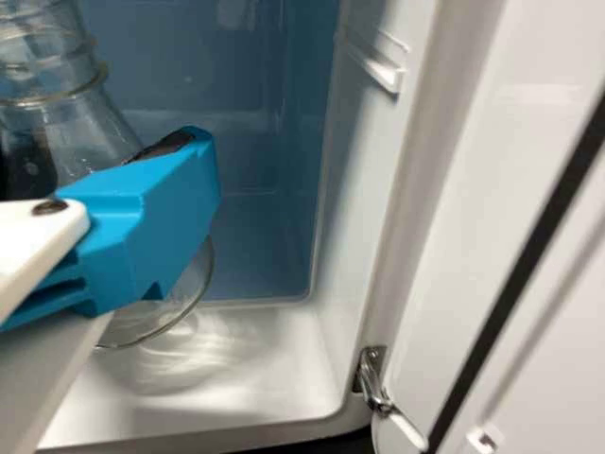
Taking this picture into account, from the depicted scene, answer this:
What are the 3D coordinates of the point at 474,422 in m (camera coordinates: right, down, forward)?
(0.060, 0.066, 0.142)

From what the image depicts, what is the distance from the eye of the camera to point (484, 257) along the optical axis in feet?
0.39

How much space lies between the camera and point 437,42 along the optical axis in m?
0.11

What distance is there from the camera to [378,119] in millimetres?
140

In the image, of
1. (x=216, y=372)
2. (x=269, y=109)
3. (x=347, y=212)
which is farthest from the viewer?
(x=269, y=109)

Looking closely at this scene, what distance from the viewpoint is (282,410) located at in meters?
0.20

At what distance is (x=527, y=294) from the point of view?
0.365 ft

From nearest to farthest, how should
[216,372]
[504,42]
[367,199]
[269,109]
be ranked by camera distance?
1. [504,42]
2. [367,199]
3. [216,372]
4. [269,109]

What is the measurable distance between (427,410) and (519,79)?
120 mm

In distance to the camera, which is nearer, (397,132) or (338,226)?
(397,132)

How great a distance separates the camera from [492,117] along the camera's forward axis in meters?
0.11

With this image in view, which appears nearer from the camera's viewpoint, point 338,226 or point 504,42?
point 504,42

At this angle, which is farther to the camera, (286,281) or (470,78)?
(286,281)

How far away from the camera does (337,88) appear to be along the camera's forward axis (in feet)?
0.60

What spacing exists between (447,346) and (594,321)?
0.156 ft

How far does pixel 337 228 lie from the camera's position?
194 mm

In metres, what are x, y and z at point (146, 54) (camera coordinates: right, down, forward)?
(-0.101, -0.115, 0.276)

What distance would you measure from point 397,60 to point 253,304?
17.4cm

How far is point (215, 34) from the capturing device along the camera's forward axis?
0.28 metres

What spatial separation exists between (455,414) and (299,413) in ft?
0.28

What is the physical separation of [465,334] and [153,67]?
0.26 meters

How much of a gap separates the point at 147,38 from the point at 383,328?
9.25 inches

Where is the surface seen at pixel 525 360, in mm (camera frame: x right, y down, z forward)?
(67, 39, 123)
